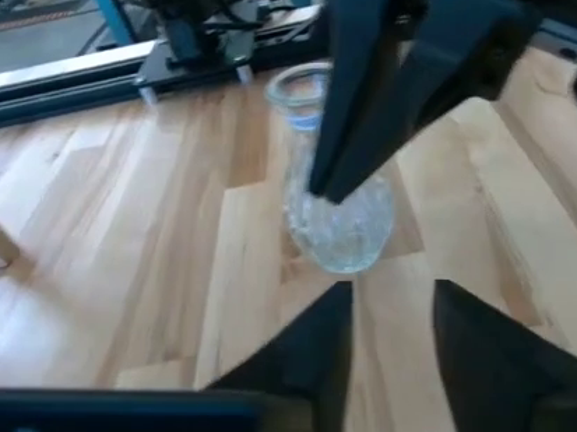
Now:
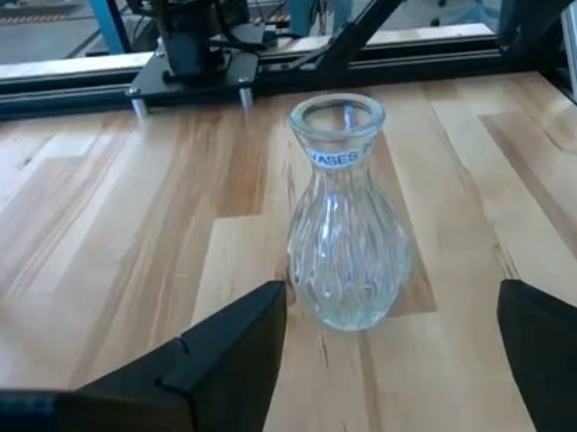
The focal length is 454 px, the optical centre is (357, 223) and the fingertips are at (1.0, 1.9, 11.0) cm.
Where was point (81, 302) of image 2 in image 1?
[116, 271]
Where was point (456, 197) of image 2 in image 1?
[442, 148]
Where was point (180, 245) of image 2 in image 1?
[197, 214]
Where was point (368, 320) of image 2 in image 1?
[362, 263]
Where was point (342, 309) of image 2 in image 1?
[337, 254]
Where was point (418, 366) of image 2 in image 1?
[408, 298]
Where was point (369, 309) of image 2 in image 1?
[362, 253]
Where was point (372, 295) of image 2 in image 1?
[362, 240]
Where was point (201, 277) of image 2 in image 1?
[217, 240]
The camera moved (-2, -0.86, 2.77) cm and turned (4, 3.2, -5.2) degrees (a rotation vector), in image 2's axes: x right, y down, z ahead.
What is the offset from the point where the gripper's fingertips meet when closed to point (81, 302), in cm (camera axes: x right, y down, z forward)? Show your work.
Match in image 1: (116, 271)
Lens distortion: small
Without the rotation = (116, 271) rotated by (-4, -3.2, 5.2) degrees = (75, 281)
Shift in y = 281 - 302 = -21 px
Pixels from centre = 281 - 223 = 58 px
Depth = (focal length × move down - pixels from centre × move ahead) / shift = (454 × (-0.86) - 58 × 2.77) / (-21) = (-390.44 - 160.66) / (-21) = -551.1 / (-21) = 26.2 cm
Right of the camera ≈ -16.1 cm
Down from the camera ≈ 4.6 cm
Offset = (right, down, depth) - fingertips = (-16.1, 4.6, 26.2) - (1.0, 1.9, 11.0) = (-17.1, 2.7, 15.2) cm
Would closing now pinch that exact spot? no
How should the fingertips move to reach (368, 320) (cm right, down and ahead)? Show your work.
Match in image 1: (362, 263)
Lens distortion: small
Without the rotation = (362, 263) rotated by (-4, -3.2, 5.2) degrees = (331, 294)
Shift in x = 331 - 368 = -37 px
Pixels from centre = 331 - 357 = -26 px
Depth = (focal length × move right - pixels from centre × move ahead) / shift = (454 × (-2) - (-26) × 2.77) / (-37) = (-908 - (-72.02)) / (-37) = -835.98 / (-37) = 22.6 cm
Right of the camera = (x - centre x) × depth / focal length = (368 - 357) × 22.6 / 454 = 0.5 cm
Down from the camera = (y - centre y) × depth / focal length = (320 - 223) × 22.6 / 454 = 4.8 cm
Offset = (right, down, depth) - fingertips = (0.5, 4.8, 22.6) - (1.0, 1.9, 11.0) = (-0.5, 2.9, 11.6) cm
Would closing now pinch that exact spot? no
